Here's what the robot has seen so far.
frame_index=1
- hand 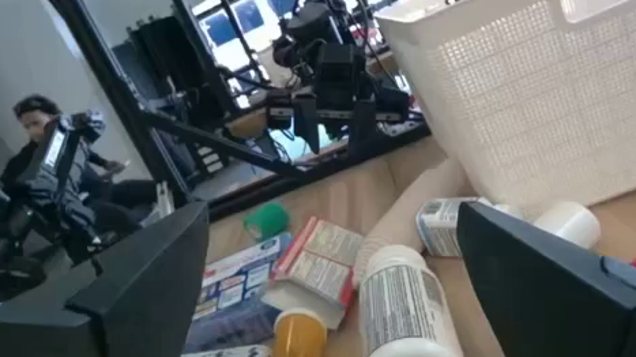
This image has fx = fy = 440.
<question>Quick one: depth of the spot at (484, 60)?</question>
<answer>35.0 cm</answer>
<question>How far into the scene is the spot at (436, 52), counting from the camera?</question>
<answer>35.1 cm</answer>
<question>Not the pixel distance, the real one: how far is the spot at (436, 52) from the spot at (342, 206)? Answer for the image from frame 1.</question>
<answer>32.4 cm</answer>
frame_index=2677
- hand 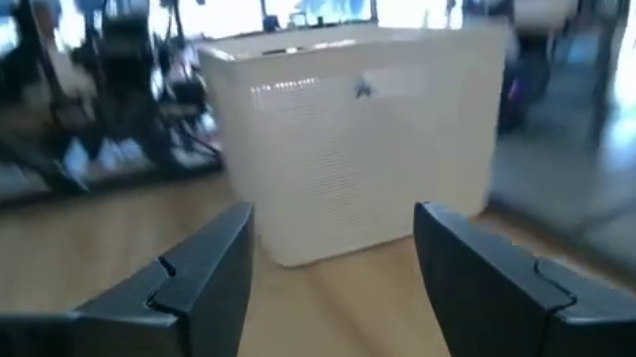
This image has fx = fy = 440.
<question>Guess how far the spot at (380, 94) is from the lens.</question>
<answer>41.5 cm</answer>
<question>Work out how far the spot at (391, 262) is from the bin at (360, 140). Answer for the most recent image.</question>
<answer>12.8 cm</answer>
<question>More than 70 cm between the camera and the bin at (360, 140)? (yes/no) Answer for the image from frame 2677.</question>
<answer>no</answer>
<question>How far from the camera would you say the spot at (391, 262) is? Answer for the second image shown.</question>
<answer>45.2 cm</answer>
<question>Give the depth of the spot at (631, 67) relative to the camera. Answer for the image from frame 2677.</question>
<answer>321.7 cm</answer>
